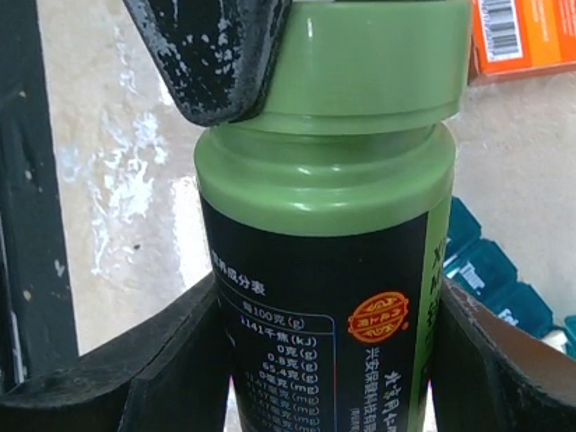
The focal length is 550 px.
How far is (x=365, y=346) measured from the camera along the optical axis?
0.104m

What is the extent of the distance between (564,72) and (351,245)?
254 millimetres

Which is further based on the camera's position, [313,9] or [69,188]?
[69,188]

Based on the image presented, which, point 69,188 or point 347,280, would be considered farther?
point 69,188

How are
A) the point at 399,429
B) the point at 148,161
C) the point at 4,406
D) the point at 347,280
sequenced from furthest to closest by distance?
the point at 148,161, the point at 399,429, the point at 347,280, the point at 4,406

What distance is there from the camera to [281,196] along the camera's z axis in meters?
0.091

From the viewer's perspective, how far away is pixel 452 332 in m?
0.110

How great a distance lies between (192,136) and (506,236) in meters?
0.180

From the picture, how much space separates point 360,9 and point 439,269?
0.057m

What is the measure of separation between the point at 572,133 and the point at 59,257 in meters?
0.290

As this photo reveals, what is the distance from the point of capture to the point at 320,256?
0.094m

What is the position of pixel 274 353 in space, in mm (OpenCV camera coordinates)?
(-2, 27, 108)

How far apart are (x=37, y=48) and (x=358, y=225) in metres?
0.282

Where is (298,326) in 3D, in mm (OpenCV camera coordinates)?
(2, 20, 102)

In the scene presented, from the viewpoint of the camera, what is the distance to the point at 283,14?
0.071 meters

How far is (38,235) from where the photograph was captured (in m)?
0.312

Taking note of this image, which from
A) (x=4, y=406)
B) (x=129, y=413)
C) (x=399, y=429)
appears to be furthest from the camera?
(x=399, y=429)

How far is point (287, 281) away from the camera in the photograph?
9.8 cm

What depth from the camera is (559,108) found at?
290 mm

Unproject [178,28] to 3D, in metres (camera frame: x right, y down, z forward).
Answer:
(-0.014, -0.025, 0.074)

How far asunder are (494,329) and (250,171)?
0.171ft

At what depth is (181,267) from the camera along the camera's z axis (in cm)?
30.3

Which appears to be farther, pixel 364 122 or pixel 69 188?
pixel 69 188
